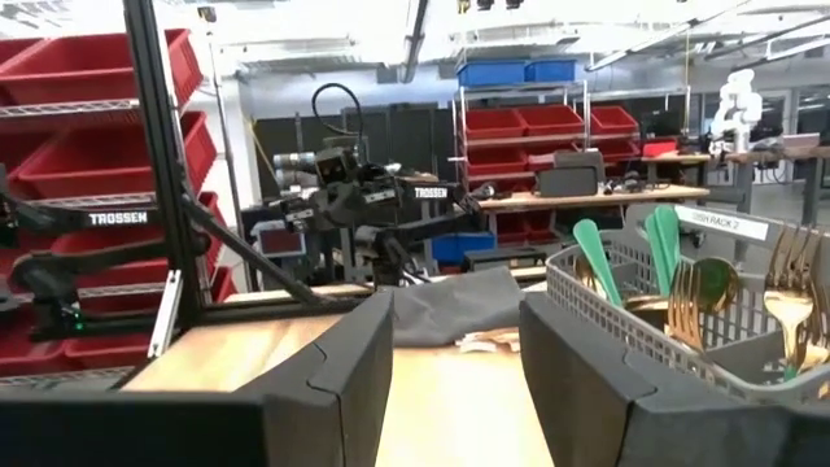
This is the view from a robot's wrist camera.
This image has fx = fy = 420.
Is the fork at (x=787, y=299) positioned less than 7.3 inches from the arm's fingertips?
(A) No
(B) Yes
A
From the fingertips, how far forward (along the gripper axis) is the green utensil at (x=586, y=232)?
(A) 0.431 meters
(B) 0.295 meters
B
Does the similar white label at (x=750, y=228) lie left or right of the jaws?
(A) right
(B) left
A
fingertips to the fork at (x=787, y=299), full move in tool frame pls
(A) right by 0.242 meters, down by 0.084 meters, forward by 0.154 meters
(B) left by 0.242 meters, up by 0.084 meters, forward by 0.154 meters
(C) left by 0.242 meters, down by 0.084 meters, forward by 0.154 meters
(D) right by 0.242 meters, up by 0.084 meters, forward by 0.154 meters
A
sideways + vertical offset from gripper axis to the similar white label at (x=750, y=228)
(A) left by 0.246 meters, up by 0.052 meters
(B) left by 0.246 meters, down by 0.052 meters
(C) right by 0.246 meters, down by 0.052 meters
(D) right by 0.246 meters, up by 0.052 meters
C
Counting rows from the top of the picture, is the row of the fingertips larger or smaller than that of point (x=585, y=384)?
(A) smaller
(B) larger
A
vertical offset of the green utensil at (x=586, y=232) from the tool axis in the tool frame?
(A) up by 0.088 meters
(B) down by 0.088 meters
B
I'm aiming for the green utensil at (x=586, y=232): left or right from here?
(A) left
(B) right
B
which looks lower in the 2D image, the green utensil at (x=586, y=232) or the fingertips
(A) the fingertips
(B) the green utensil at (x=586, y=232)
A
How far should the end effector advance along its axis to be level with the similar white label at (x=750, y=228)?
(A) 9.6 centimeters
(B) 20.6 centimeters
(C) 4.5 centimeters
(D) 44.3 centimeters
B
